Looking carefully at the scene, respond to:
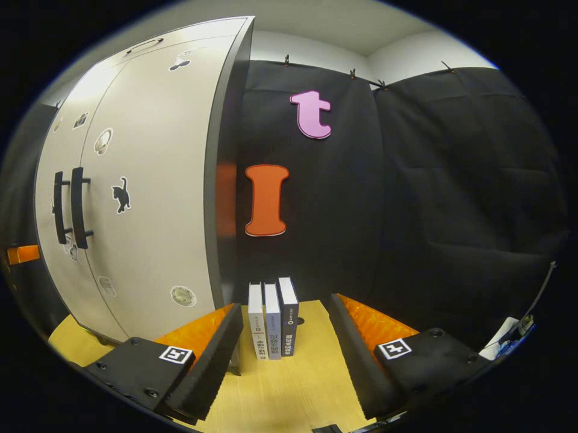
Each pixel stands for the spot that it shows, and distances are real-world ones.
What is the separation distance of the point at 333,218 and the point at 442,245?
1.781 ft

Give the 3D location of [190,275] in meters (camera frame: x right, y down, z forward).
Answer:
(-0.161, 0.110, 0.272)

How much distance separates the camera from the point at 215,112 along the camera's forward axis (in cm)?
25.1

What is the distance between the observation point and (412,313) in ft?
2.23

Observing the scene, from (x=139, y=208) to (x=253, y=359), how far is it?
2.052 feet

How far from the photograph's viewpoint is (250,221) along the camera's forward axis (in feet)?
2.65

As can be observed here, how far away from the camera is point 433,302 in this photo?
23.49 inches

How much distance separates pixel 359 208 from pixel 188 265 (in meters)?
0.84

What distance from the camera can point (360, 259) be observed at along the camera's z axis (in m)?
0.96

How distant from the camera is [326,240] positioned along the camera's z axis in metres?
0.93

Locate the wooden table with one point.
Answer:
(279, 391)

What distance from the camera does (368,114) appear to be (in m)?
0.86

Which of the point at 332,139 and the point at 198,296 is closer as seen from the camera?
the point at 198,296

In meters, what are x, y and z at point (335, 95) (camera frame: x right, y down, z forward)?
(0.262, -0.755, 0.846)

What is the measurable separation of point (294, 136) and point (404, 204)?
63.5cm

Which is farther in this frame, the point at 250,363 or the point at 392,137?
the point at 392,137

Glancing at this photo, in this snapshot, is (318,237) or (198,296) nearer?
(198,296)

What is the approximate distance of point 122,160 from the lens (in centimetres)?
21.3
